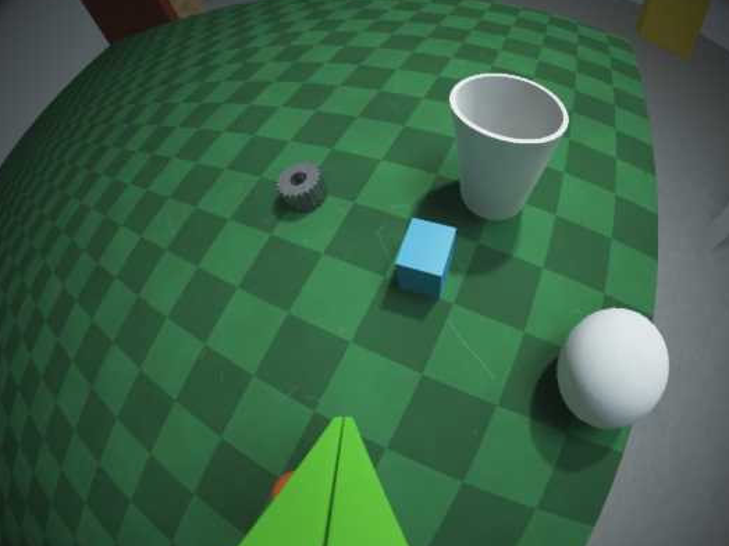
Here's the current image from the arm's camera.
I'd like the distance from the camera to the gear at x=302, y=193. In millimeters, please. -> around 250 millimeters
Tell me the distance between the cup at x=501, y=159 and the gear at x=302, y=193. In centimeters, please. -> around 14.4 centimeters
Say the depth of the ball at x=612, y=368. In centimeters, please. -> around 12.4 centimeters
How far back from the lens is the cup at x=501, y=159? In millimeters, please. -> around 175 millimeters
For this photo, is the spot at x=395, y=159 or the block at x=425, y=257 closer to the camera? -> the block at x=425, y=257
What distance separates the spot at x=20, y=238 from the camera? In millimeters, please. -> around 390 millimeters
